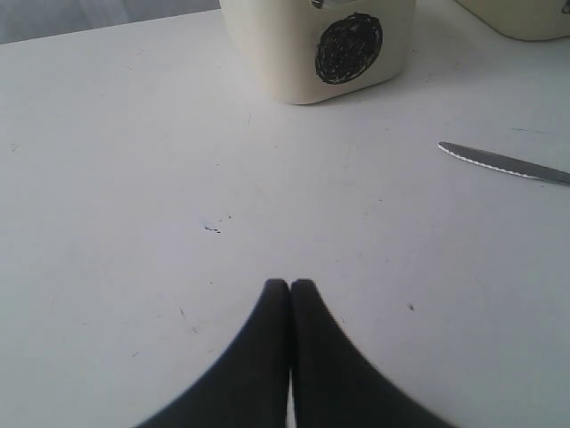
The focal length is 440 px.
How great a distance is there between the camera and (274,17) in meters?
0.35

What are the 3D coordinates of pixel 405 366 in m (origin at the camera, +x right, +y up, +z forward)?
(0.062, -0.087, 0.223)

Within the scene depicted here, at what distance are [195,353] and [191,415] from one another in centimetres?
19.2

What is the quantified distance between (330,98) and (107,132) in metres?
0.22

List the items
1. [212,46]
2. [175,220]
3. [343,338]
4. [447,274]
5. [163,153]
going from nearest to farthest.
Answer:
[343,338] < [447,274] < [175,220] < [163,153] < [212,46]

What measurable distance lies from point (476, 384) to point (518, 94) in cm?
28.9

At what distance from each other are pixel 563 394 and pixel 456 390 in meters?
0.05

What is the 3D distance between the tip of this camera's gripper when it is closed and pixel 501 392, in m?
0.15

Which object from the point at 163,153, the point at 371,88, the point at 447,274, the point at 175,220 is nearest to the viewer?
the point at 447,274

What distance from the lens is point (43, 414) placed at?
0.737 feet

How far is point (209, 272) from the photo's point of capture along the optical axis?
0.28 metres

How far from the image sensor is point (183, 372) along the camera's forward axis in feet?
0.77

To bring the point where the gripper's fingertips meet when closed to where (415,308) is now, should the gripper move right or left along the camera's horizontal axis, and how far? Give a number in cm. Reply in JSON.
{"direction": "right", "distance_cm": 7.2}

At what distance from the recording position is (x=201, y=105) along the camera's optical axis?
446mm

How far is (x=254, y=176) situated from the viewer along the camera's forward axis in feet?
1.16

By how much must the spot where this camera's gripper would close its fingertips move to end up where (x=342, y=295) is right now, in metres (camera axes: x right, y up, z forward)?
(0.033, -0.028, 0.139)

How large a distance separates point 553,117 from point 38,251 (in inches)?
16.43

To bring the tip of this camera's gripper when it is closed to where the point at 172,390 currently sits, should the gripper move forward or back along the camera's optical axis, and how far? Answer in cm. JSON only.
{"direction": "forward", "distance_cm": 10.8}

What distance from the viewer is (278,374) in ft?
0.25

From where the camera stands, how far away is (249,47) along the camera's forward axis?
416mm

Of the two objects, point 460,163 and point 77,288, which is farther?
point 460,163

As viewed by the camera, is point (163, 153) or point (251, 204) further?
point (163, 153)

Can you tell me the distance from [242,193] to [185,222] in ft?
0.16

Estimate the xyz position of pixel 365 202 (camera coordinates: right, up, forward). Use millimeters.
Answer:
(59, -6, 316)

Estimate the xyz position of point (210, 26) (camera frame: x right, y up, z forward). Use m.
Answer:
(-0.098, 0.225, 0.592)

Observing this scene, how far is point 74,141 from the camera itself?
0.42 meters

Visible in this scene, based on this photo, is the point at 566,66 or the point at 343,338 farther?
the point at 566,66
